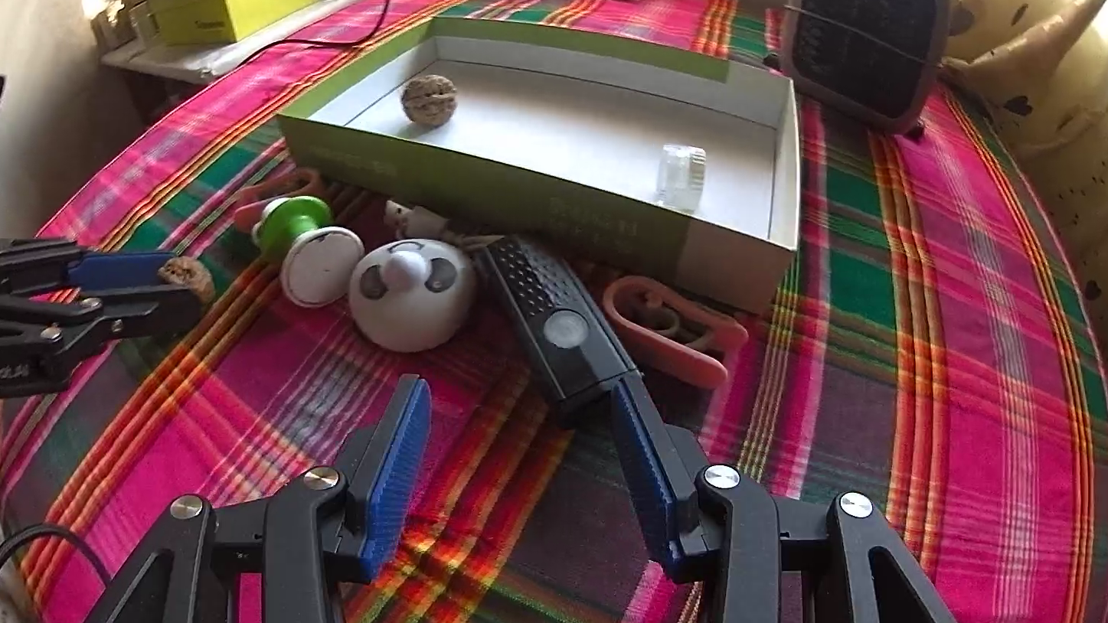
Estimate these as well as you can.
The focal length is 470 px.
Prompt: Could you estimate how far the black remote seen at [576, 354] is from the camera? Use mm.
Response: Approx. 130 millimetres.

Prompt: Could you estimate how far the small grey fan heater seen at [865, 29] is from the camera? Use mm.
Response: Approx. 210 millimetres.

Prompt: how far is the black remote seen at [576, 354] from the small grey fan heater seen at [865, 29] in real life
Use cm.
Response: Approx. 28.5 centimetres.

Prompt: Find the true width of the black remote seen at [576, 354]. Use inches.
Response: Approx. 1.0 inches.

